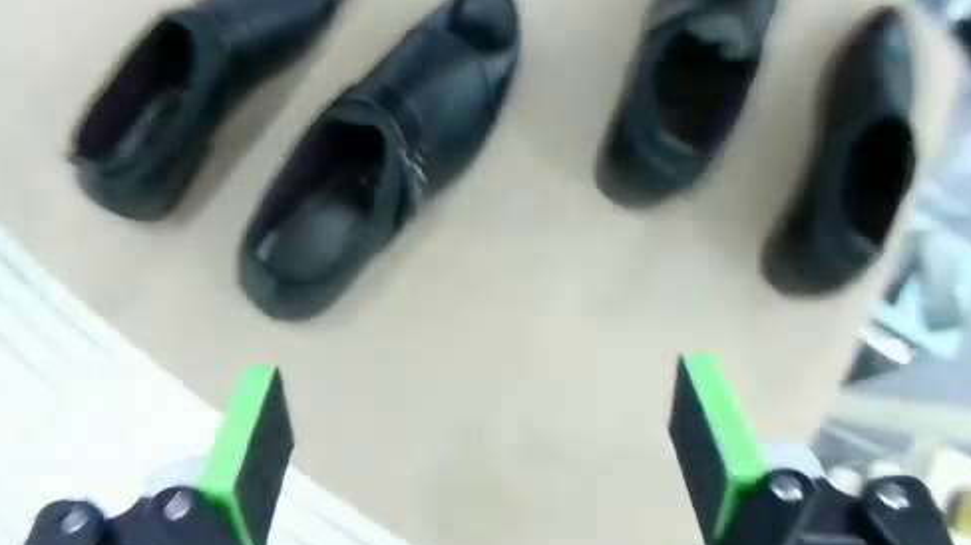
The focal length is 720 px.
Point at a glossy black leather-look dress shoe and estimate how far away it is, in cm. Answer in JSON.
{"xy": [697, 58], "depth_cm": 45.2}
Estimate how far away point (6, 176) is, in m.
0.47
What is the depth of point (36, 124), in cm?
47.9
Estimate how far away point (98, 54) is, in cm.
49.6
